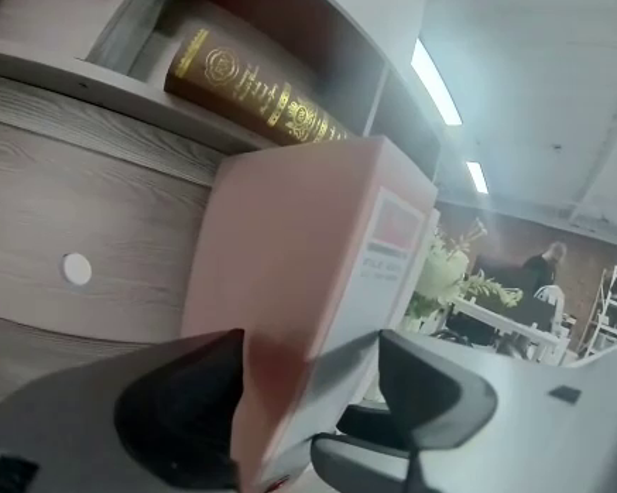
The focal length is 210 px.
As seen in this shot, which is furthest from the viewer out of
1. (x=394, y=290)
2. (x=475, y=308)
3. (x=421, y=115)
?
(x=475, y=308)

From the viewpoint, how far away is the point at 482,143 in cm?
231.7

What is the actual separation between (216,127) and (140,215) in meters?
0.178

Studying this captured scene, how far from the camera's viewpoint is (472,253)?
3.620 metres

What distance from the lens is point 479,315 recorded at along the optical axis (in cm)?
176.3

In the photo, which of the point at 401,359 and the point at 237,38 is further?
the point at 237,38

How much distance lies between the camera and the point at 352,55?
0.820ft

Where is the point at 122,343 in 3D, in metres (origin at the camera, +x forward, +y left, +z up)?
(0.259, 0.292, -0.159)

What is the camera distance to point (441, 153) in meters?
0.409

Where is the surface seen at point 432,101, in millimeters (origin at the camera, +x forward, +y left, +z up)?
(1604, -1199, 1378)

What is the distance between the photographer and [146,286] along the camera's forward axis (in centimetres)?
27.3

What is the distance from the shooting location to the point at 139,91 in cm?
11.2

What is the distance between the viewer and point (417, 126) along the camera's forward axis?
37.6 cm

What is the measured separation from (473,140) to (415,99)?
321.8 centimetres

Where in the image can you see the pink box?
[307, 238]

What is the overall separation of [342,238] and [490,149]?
12.183 feet

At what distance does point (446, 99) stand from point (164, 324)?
2.429m

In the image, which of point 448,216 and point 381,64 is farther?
point 448,216
